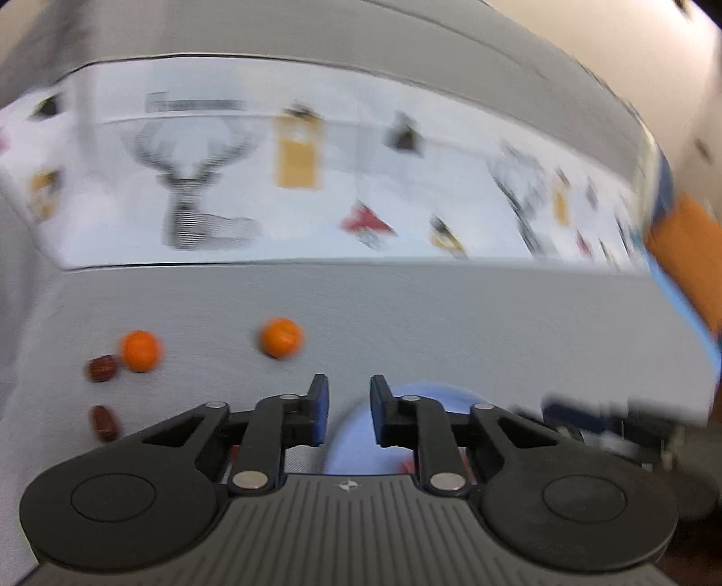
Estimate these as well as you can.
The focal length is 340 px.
The arm sets a ruler down so it separates the dark red date from the round mandarin at x=281, y=337. Which side of the ruler is the round mandarin at x=281, y=337 on in the image, right or left?
Answer:
right
If the dark red date and the round mandarin at x=281, y=337 were packed into a tray keeping their left-to-right order from the photo, which end would the round mandarin at x=281, y=337 go in, right or left?
Answer:
right
